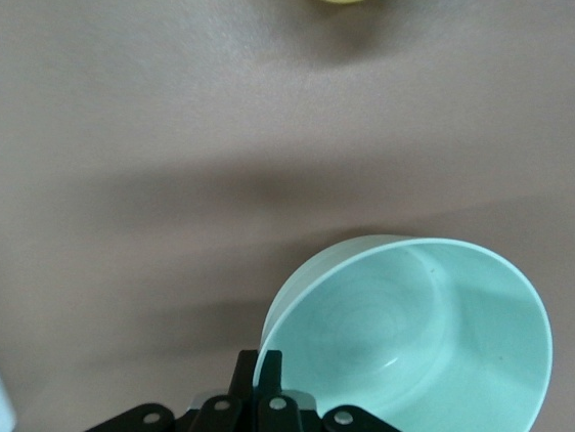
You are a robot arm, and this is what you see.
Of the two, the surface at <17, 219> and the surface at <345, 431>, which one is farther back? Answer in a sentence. The surface at <17, 219> is more distant.
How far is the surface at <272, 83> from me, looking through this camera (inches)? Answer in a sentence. Its depth is about 7.2 inches.
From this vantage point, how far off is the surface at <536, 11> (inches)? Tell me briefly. About 7.0 inches from the camera.
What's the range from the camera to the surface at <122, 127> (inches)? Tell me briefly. Roughly 7.4 inches from the viewpoint.
